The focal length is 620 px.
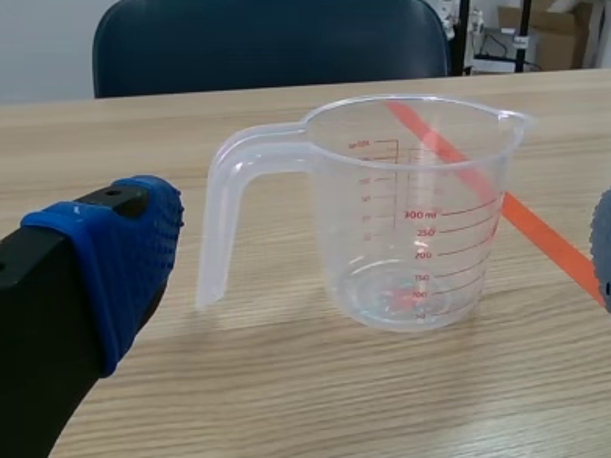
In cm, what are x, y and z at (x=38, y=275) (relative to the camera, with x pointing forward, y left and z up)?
(8.3, 3.5, -0.6)

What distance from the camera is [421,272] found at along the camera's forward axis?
0.25 m

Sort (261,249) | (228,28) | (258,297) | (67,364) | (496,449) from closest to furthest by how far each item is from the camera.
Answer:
(67,364) → (496,449) → (258,297) → (261,249) → (228,28)

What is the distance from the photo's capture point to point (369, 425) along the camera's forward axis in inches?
9.08

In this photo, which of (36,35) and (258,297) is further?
(36,35)

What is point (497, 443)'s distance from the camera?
221mm

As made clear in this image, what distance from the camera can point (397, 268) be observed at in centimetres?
25.3

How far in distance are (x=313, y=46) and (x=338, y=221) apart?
54.9 centimetres

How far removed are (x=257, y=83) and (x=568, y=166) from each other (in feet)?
1.35

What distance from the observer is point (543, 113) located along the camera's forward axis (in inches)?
22.12

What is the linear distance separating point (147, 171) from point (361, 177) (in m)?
0.26

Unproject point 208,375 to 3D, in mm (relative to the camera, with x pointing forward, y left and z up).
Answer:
(257, 40, -61)

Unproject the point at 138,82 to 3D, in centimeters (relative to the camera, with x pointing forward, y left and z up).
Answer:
(71.9, 19.4, 17.2)

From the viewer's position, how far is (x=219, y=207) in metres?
0.27

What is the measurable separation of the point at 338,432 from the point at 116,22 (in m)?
0.62

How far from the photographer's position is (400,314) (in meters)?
0.27

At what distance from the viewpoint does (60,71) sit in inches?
60.91

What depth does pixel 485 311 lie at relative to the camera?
292 millimetres

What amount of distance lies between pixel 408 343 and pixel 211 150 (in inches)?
10.49

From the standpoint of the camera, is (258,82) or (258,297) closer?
(258,297)

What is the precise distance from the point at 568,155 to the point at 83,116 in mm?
419

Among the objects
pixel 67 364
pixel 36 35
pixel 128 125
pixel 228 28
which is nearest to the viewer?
pixel 67 364
